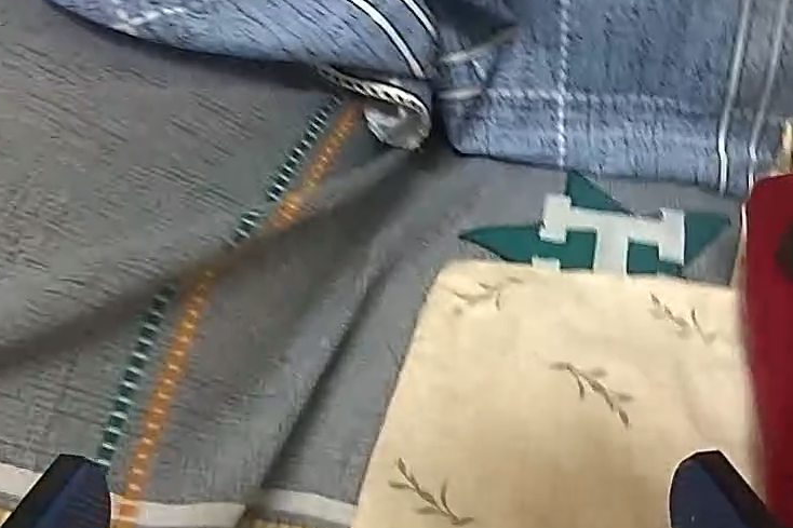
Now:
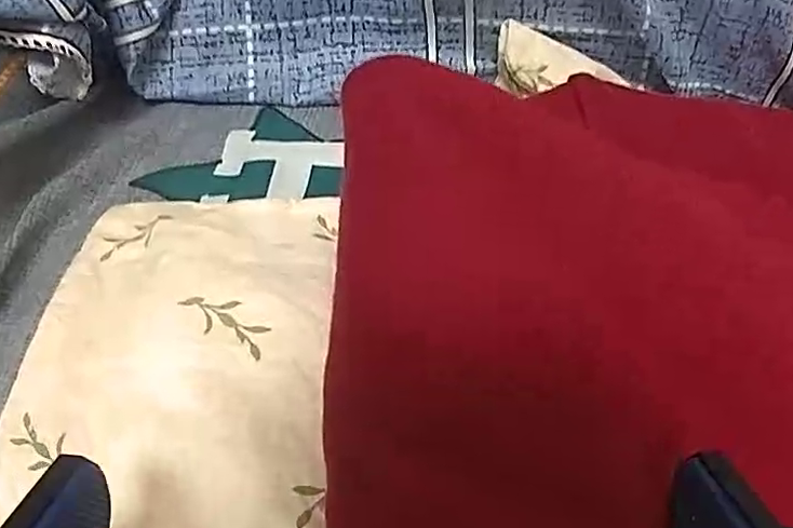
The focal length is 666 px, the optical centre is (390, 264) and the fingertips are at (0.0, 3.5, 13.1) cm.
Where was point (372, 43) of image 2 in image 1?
[670, 124]
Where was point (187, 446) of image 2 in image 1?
[568, 497]
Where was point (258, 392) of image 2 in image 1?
[628, 453]
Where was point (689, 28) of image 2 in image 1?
out of view
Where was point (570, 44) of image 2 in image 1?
out of view
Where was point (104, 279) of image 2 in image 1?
[460, 334]
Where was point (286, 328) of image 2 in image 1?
[647, 398]
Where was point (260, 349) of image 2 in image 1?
[628, 416]
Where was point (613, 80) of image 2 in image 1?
out of view
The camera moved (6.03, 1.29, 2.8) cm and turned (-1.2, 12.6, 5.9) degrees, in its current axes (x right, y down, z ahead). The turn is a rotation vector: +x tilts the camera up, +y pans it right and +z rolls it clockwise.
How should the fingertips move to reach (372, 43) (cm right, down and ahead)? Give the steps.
Match in image 1: (670, 124)
Lens distortion: too large to triangulate
Depth ≈ 25.0 cm
Right of the camera ≈ -0.7 cm
Down from the camera ≈ -8.6 cm
From the fingertips = (right, down, depth) - fingertips = (-0.7, -8.6, 25.0) - (0.0, 3.5, 13.1) = (-0.7, -12.1, 11.9) cm
If I closed now, would that point be between the fingertips? no
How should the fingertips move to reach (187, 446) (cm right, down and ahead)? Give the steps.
Match in image 1: (568, 497)
Lens distortion: too large to triangulate
Depth ≈ 13.8 cm
Right of the camera ≈ -4.5 cm
Down from the camera ≈ 4.0 cm
From the fingertips = (right, down, depth) - fingertips = (-4.5, 4.0, 13.8) - (0.0, 3.5, 13.1) = (-4.5, 0.5, 0.7) cm
If I closed now, would that point be between the fingertips? maybe
